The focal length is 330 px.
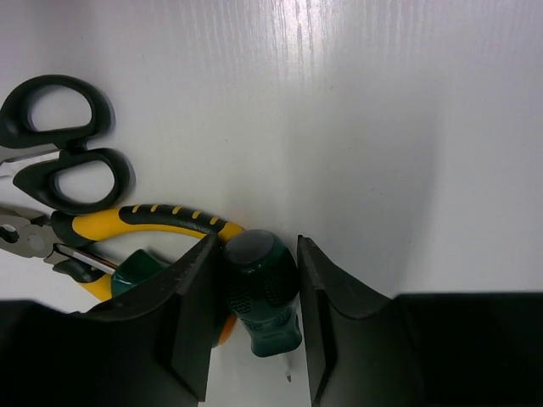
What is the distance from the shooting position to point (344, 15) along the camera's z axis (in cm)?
12.1

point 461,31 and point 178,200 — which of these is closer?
point 461,31

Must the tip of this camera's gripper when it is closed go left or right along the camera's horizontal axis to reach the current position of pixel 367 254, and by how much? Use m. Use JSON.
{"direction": "right", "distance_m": 0.048}

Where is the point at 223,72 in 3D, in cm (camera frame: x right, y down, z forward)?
(-2.1, -5.3, 13.5)

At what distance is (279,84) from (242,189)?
0.156ft

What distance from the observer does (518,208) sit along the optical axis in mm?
132

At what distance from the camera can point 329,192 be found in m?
0.143

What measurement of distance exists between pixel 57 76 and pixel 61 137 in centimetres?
2.6

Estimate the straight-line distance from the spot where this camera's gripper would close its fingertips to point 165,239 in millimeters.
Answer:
50

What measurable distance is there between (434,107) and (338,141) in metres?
0.038

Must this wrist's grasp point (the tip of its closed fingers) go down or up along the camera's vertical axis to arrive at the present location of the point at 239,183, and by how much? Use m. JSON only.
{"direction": "up", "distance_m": 0.028}

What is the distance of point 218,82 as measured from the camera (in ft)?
0.447

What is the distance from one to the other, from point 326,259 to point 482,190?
0.240 ft

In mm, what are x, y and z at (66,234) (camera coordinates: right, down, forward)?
(-100, 15, 159)

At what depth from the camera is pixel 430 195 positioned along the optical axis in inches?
5.35

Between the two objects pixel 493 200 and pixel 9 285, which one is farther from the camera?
pixel 9 285

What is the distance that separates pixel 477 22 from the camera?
115 mm

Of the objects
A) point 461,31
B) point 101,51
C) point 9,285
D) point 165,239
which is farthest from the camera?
point 9,285

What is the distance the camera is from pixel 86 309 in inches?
7.47

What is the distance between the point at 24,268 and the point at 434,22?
23.4 cm

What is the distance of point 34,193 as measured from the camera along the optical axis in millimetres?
159

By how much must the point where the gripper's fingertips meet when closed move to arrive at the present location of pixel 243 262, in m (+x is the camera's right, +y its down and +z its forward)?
(-0.005, 0.003, -0.025)

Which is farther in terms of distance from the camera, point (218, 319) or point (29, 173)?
point (29, 173)

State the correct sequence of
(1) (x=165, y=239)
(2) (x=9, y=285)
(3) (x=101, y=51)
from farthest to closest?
(2) (x=9, y=285) → (1) (x=165, y=239) → (3) (x=101, y=51)

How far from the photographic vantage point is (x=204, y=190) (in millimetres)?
153

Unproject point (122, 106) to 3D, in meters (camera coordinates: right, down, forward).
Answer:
(-0.067, -0.043, 0.146)

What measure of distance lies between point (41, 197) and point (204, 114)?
0.093 m
